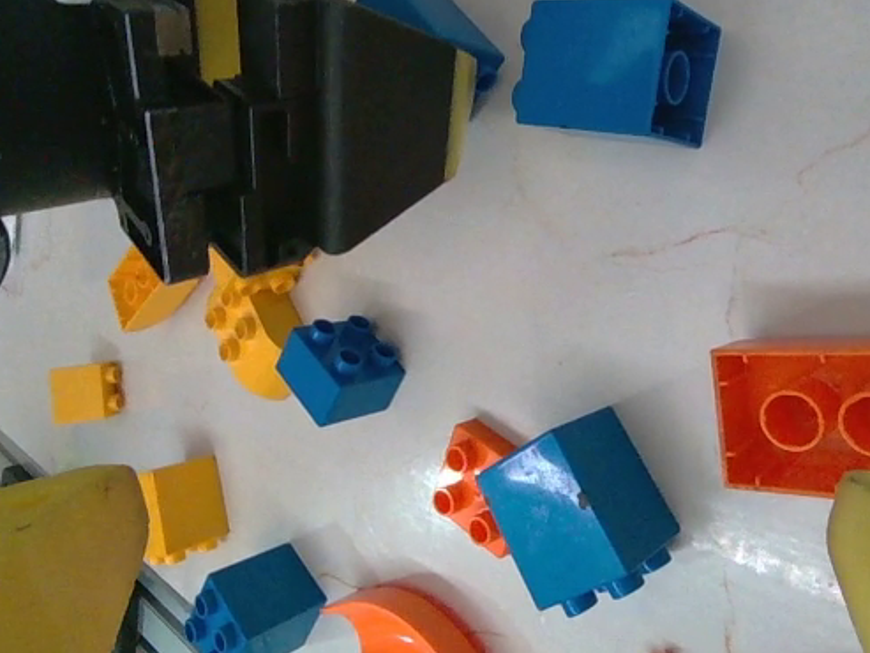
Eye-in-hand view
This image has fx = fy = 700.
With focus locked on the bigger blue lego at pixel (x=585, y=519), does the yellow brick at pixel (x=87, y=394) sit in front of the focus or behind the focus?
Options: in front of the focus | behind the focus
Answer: behind the focus
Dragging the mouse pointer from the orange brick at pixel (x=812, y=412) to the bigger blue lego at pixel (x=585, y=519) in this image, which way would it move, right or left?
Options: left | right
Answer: left
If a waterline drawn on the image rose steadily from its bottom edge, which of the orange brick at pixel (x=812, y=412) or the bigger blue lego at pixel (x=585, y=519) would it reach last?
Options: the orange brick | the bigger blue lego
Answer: the orange brick
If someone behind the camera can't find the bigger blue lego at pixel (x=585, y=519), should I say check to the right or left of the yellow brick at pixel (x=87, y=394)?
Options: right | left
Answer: right
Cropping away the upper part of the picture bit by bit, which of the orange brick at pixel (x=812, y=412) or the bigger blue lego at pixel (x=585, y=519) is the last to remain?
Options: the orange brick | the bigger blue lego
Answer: the bigger blue lego
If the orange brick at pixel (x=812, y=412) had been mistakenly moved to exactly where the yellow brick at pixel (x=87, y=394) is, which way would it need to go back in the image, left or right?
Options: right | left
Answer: right
